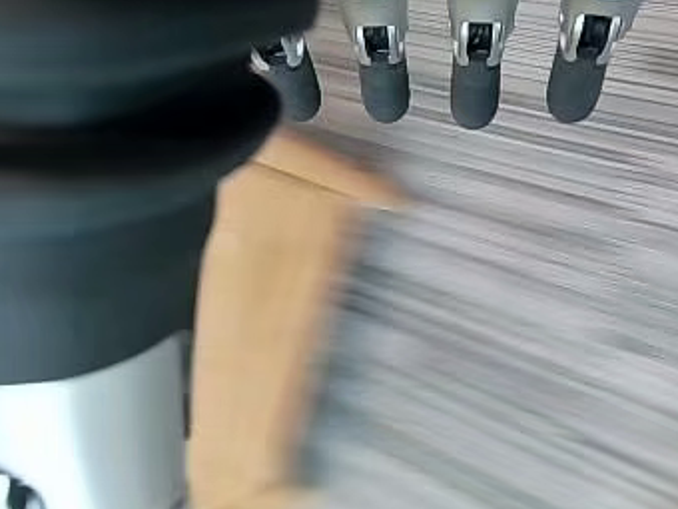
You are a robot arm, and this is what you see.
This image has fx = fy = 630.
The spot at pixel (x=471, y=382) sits 67.1 centimetres from the camera.
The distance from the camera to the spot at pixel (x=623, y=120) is 60.4 centimetres.
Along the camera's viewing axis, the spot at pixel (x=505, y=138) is 67.6 centimetres out.
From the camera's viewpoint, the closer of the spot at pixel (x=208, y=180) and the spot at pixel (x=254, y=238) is the spot at pixel (x=208, y=180).
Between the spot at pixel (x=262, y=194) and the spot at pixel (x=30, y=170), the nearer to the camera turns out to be the spot at pixel (x=30, y=170).
